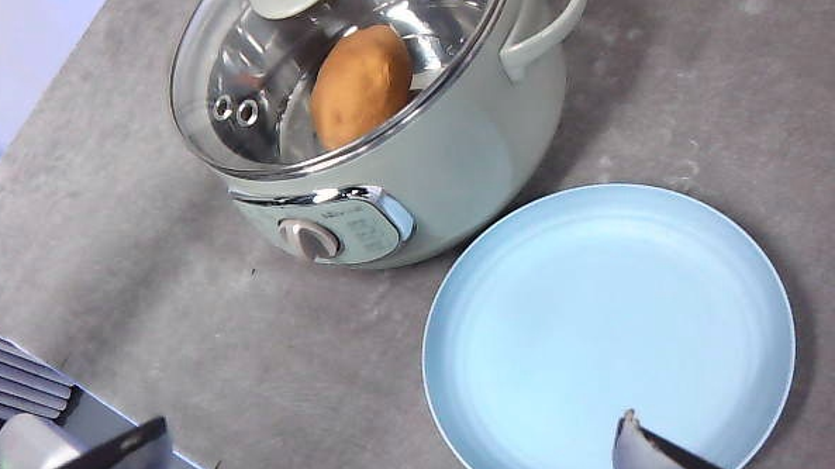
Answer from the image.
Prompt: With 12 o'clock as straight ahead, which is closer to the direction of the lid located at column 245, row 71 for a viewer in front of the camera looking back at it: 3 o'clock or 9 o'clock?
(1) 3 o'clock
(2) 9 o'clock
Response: 1

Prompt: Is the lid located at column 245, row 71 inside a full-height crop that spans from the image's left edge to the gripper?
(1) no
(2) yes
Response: 2

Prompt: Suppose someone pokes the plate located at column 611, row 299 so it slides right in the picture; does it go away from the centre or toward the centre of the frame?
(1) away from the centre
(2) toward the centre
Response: 1

